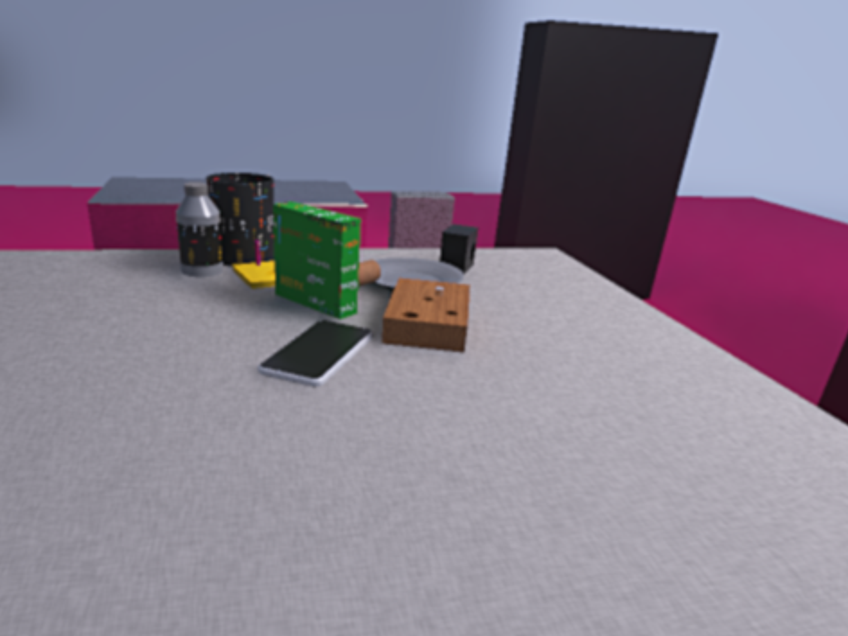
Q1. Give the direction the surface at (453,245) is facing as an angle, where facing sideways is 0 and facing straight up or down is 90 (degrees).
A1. 0°

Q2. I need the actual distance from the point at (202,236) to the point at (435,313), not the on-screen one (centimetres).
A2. 35.7 centimeters

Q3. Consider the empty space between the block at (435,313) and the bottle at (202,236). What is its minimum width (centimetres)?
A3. 26.2 centimeters

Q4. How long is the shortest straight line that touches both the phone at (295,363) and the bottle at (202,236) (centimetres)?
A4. 23.2 centimeters

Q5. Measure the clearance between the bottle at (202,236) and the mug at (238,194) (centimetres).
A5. 0.8 centimeters

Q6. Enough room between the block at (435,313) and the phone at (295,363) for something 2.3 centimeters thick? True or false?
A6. false

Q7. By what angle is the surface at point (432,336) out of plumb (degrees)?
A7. 0°

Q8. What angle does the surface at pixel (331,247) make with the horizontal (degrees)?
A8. 90°

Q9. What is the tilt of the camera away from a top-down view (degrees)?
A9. 69°

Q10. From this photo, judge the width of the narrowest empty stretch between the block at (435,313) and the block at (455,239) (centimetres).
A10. 14.7 centimeters

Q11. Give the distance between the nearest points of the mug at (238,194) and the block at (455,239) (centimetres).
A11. 25.2 centimeters

